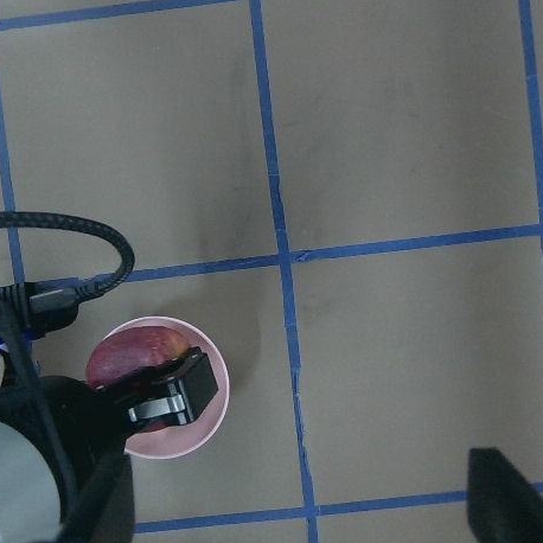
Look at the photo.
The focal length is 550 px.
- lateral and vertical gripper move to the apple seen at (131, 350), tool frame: 0.107 metres left and 0.030 metres down.
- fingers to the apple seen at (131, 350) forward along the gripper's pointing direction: 0.245 metres.
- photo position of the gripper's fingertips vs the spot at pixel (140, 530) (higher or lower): Higher.
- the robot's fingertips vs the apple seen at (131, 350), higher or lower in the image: Lower.
